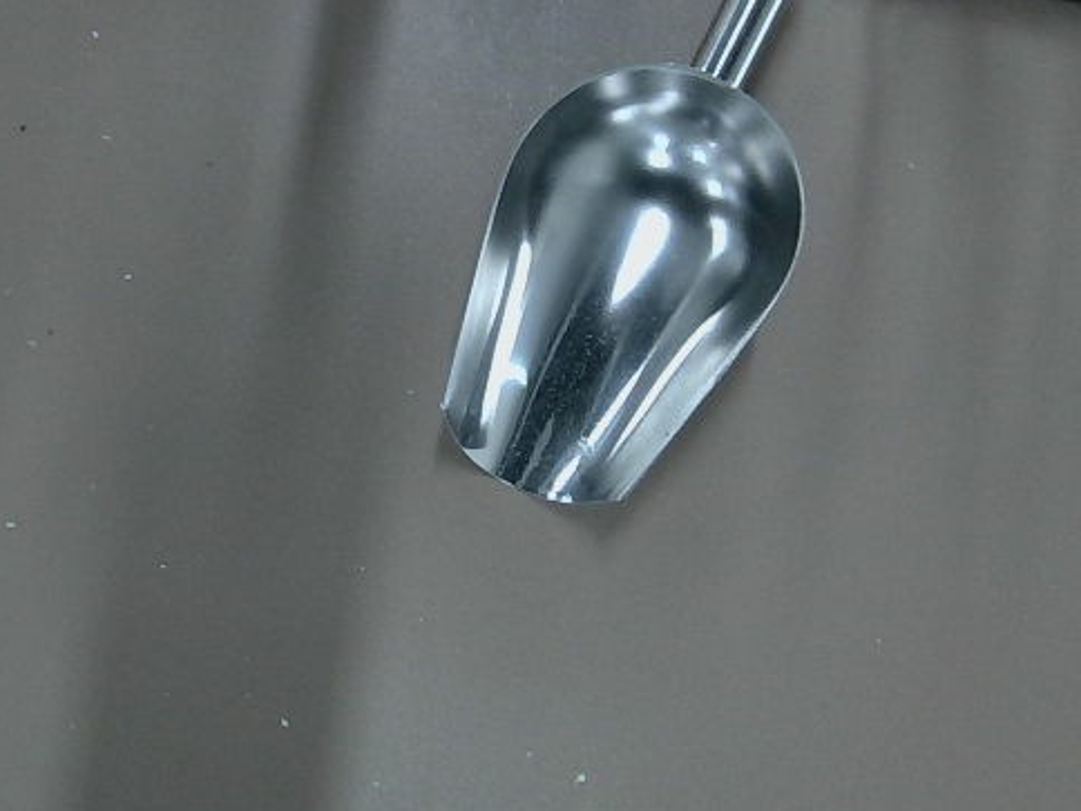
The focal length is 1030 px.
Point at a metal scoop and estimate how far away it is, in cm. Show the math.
Location: (644, 231)
Edge pixels: (553, 109), (801, 205)
Apparent size = sqrt((801 - 553)**2 + (205 - 109)**2) = 266 px
Actual size ~ 8.5 cm
Depth = focal length * actual size / apparent size = 1030 * 8.5 / 266 = 32.9 cm
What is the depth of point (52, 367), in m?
0.37
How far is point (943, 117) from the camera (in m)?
0.38
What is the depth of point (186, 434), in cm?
36.6
